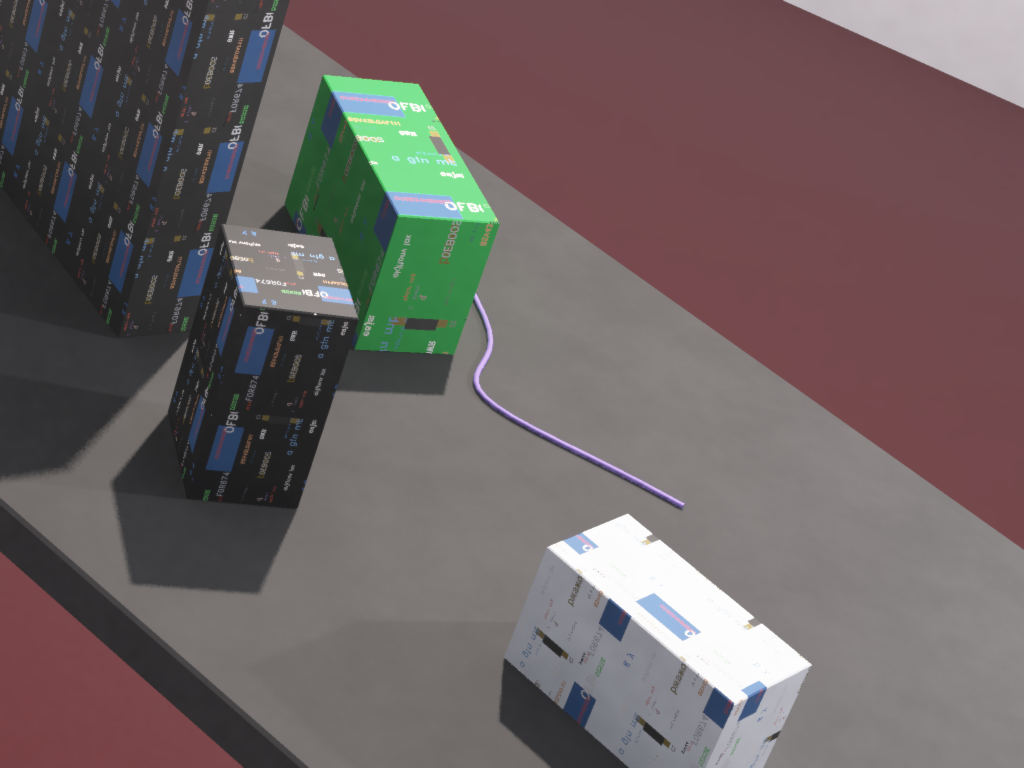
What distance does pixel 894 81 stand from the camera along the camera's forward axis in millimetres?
4495

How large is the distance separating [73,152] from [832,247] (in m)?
2.478

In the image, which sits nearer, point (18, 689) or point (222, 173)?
point (222, 173)

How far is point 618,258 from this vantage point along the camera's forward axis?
3.715m

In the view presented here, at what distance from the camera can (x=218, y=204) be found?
60.11 inches

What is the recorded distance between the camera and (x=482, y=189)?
1.825 metres

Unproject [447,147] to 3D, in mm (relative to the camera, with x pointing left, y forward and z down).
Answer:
(40, 1648, -145)

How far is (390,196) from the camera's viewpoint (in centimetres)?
157.7

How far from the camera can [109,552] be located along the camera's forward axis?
4.553ft

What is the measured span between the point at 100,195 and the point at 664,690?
0.457 meters

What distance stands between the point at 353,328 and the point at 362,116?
0.281 m

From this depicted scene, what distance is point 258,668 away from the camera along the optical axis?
4.423ft

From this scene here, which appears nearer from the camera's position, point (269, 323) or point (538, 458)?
point (269, 323)

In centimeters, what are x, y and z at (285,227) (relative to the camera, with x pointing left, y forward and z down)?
(14.4, 170.7, -10.0)

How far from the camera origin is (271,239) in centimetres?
143.7

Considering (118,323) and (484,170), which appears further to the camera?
(484,170)

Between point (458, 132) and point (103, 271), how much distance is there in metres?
2.348
